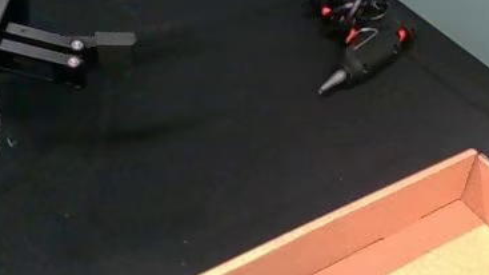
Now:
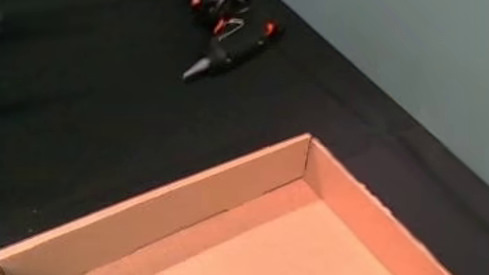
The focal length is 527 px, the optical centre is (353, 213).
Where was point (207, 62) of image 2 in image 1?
[343, 74]
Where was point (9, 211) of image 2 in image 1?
[160, 243]
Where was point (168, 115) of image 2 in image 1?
[308, 133]
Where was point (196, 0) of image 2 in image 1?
[326, 10]
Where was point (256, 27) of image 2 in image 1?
[390, 34]
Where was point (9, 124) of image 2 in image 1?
[152, 149]
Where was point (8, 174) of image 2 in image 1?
[155, 202]
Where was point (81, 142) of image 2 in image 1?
[224, 165]
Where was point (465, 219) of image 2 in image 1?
out of view
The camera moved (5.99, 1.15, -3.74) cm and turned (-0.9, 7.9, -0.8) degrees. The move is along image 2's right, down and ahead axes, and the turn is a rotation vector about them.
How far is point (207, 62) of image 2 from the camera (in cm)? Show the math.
In image 1: (343, 74)
Lens distortion: small
Corrected for the turn = (343, 74) rotated by (0.9, -7.9, 0.8) degrees = (271, 63)
Shift in x = 271 - 207 = 64 px
Pixels from centre = 271 - 353 = -82 px
Depth = (focal length × move right - pixels from centre × move ahead) / shift = (527 × 5.99 - (-82) × (-3.74)) / 64 = (3156.73 - 306.68) / 64 = 2850.05 / 64 = 44.5 cm
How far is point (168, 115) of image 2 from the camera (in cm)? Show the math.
In image 1: (308, 133)
Lens distortion: small
Corrected for the turn = (308, 133) rotated by (0.9, -7.9, 0.8) degrees = (234, 122)
Shift in x = 234 - 168 = 66 px
Pixels from centre = 234 - 353 = -119 px
Depth = (focal length × move right - pixels from centre × move ahead) / shift = (527 × 5.99 - (-119) × (-3.74)) / 66 = (3156.73 - 445.06) / 66 = 2711.67 / 66 = 41.1 cm
